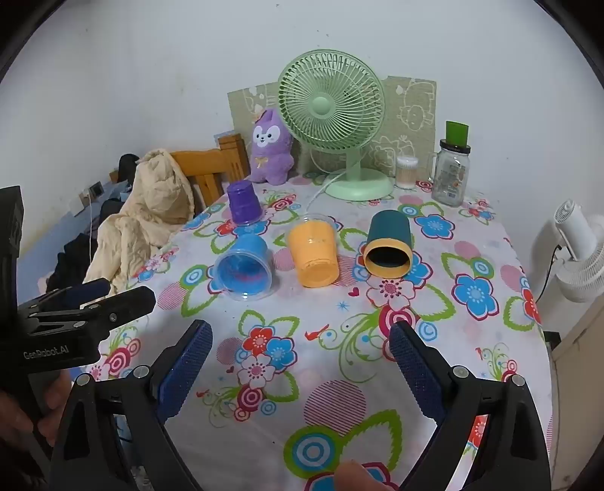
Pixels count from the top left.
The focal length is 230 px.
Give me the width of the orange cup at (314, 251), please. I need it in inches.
2.4 in.
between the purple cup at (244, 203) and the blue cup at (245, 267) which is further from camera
The purple cup.
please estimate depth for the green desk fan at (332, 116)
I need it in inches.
13.9 in.
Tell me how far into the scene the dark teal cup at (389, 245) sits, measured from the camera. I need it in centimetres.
27.3 cm.
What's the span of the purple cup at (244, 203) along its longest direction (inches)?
3.5 in.
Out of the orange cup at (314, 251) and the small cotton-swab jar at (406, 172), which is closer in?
The orange cup.
